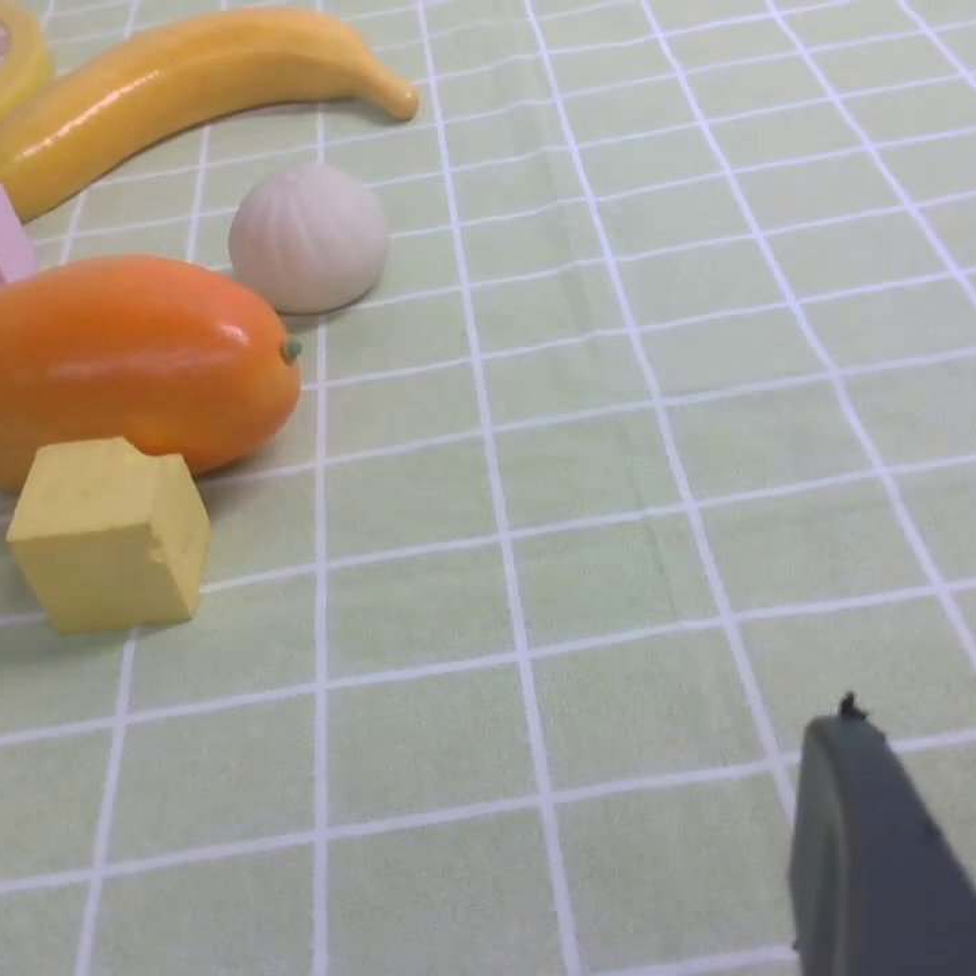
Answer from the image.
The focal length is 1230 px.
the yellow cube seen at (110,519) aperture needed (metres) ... 0.052
